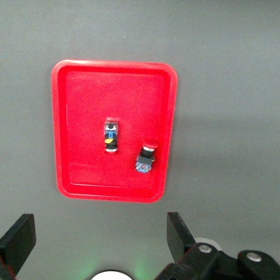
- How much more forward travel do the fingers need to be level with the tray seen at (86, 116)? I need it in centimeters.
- 37.6cm
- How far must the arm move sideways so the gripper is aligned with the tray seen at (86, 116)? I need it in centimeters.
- 6.1cm to the left
